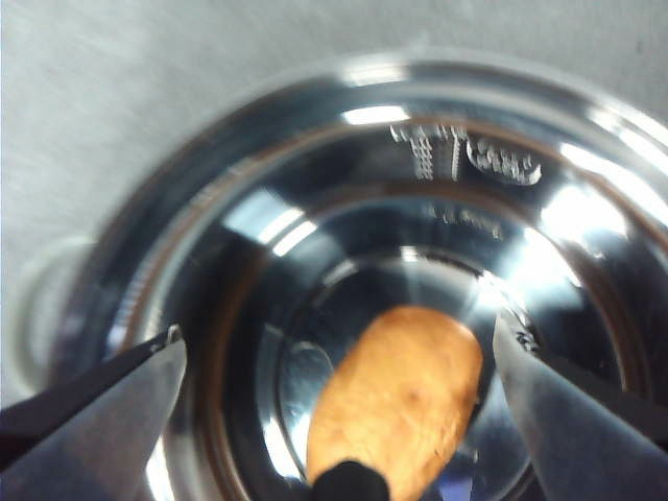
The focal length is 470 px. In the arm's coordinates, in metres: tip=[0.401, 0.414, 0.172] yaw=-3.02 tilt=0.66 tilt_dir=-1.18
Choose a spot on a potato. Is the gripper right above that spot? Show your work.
Potato: at (402, 391)
Where the gripper would land: (366, 349)
Offset right in the image ≈ 0.013 m
Offset up in the image ≈ -0.016 m
Image right, in the arm's axes = (cos(yaw), sin(yaw)) = (cos(-3.02), sin(-3.02)) = (-0.993, -0.121)
Image up, in the arm's axes = (-sin(yaw), cos(yaw)) = (0.121, -0.993)
Move = offset right · image right + offset up · image up = 0.013 · (-0.993, -0.121) + (-0.016) · (0.121, -0.993) = (-0.015, 0.014) m
Goal = tip + move = (0.401, 0.414) + (-0.015, 0.014) = (0.386, 0.428) m
Distance to move = √((-0.015)² + 0.014²) = 0.021 m
Lined up (within 0.02 m)? 0.021 ≥ 0.02, so no
